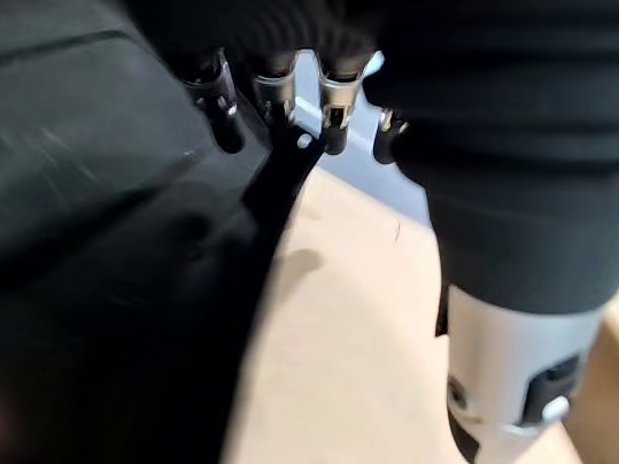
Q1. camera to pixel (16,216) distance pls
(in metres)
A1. Around 0.11 metres.

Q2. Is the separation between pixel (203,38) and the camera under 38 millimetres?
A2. No.

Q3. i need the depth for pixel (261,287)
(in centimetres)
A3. Around 14 centimetres.

